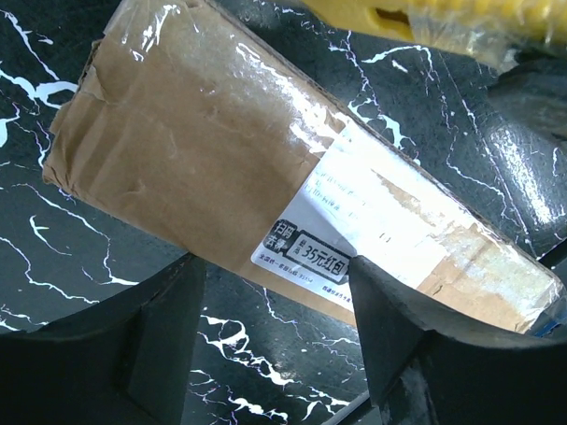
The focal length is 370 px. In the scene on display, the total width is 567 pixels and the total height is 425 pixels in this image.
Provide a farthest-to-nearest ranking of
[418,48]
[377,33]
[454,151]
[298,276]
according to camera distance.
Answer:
[454,151], [418,48], [298,276], [377,33]

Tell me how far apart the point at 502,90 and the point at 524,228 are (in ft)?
0.813

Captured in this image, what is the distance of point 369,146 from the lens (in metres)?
0.130

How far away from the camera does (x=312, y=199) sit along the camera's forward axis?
132 millimetres

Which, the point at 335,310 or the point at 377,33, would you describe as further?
the point at 335,310

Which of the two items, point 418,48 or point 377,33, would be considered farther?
point 418,48

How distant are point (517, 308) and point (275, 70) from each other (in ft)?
0.563

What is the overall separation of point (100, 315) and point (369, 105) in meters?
0.168

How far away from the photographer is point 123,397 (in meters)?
0.072

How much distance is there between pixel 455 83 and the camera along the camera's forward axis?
0.205 metres

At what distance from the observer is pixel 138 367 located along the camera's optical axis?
0.258ft

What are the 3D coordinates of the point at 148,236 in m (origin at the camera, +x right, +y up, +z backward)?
(-0.074, -0.013, -0.201)

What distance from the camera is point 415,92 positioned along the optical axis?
0.202m

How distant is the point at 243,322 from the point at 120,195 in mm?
150

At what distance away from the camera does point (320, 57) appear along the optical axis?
0.182 meters

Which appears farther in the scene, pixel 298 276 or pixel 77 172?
pixel 298 276

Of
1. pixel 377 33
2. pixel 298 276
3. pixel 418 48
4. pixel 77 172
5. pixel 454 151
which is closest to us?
pixel 377 33

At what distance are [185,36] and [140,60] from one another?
14 mm

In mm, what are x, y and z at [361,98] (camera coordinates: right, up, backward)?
(42, 61, -196)

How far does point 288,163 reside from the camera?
4.89 inches

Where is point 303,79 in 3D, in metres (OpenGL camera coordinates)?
(0.006, 0.042, -0.117)

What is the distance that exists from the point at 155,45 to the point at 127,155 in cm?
3.3

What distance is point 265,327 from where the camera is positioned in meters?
0.248
